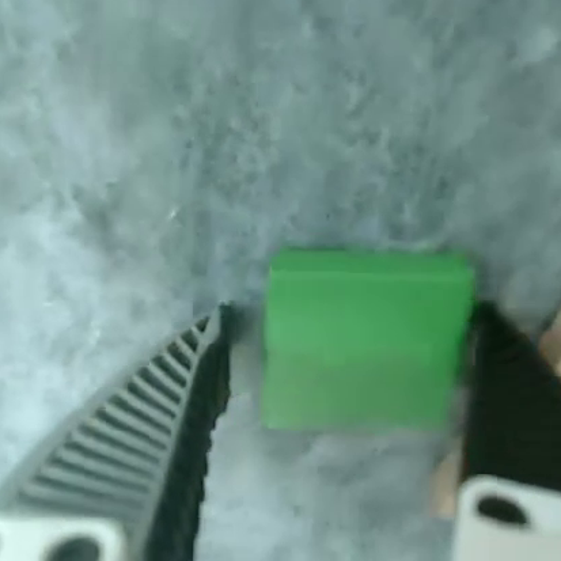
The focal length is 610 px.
[request] What would you say the width of the green square seen at x=366, y=329 is in metres?
[reply] 0.034
[request] the depth at the green square seen at x=366, y=329 in metres?
[reply] 0.105
